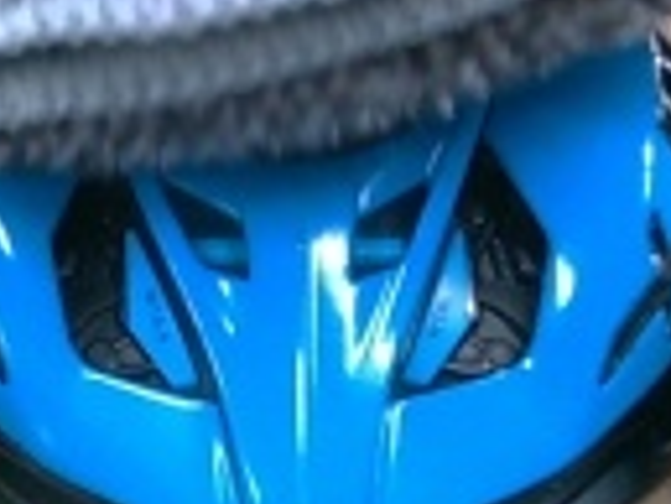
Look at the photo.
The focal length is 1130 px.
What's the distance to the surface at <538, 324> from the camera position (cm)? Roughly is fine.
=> 9 cm.
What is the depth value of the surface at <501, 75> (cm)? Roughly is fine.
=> 8 cm.
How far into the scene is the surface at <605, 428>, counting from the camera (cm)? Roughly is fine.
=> 9 cm.
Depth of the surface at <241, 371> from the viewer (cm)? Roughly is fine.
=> 9 cm.
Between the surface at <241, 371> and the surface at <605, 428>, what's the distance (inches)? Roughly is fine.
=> 1 in.
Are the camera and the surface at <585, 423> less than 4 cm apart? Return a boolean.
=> False
